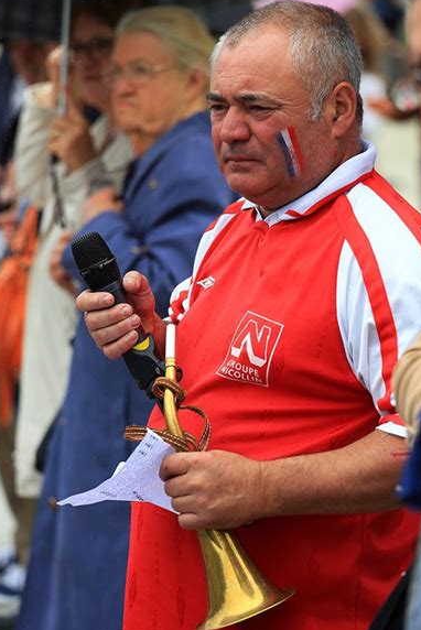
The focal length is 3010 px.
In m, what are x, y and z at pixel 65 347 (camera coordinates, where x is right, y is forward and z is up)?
(-0.45, 9.29, -0.10)

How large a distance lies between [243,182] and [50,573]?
2.75 meters

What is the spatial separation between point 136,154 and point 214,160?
0.64 m

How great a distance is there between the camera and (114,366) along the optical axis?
24.8ft

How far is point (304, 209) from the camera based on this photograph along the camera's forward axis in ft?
18.8

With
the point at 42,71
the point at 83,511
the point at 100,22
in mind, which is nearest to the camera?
the point at 83,511

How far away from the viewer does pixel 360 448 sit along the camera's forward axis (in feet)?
17.4

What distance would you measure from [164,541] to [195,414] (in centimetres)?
27

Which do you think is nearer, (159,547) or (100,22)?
(159,547)

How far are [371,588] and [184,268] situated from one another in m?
1.93

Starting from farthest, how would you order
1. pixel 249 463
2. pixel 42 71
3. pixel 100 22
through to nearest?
1. pixel 42 71
2. pixel 100 22
3. pixel 249 463

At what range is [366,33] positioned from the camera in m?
14.7

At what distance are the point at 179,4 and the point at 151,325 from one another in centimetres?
342

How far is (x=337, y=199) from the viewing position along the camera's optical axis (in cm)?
571

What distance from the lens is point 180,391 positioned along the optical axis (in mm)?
5618

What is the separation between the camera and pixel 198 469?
5.32 meters

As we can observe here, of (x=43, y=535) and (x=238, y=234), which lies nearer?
(x=238, y=234)

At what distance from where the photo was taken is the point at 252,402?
18.3 feet

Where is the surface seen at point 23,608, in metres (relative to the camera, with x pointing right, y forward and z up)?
(-0.53, 8.52, -0.83)

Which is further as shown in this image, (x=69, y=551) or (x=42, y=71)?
(x=42, y=71)

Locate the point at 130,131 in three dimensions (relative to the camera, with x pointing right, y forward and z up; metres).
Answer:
(-0.22, 8.28, 0.51)

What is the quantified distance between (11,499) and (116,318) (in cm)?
599

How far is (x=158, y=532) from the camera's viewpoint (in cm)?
592
